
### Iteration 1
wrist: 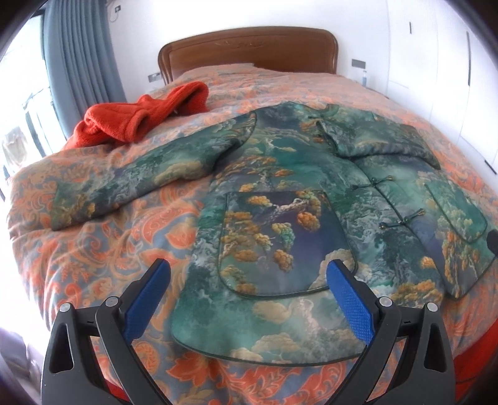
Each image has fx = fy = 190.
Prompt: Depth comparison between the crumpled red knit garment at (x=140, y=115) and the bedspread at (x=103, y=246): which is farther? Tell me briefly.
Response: The crumpled red knit garment sits farther back.

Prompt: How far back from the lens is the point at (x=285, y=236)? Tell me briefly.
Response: Looks like 181 mm.


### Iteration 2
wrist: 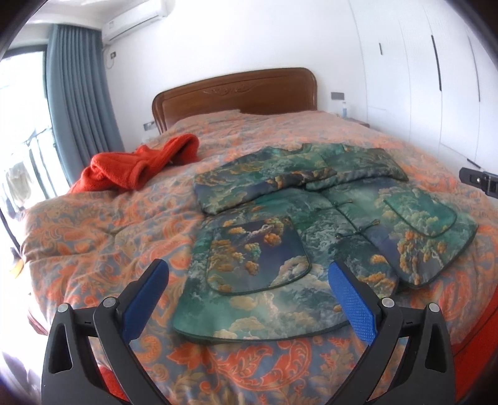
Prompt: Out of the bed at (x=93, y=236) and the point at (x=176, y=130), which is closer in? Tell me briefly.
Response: The bed at (x=93, y=236).

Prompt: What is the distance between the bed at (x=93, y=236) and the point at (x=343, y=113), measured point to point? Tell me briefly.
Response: roughly 2406 mm

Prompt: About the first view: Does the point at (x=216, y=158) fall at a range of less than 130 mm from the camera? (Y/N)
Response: N

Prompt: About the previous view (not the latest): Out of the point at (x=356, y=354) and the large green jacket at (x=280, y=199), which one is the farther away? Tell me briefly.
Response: Probably the large green jacket at (x=280, y=199).

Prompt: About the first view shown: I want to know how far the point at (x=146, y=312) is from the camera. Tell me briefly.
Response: Approximately 69 mm.

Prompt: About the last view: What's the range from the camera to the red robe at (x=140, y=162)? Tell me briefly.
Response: I'd estimate 579 mm.

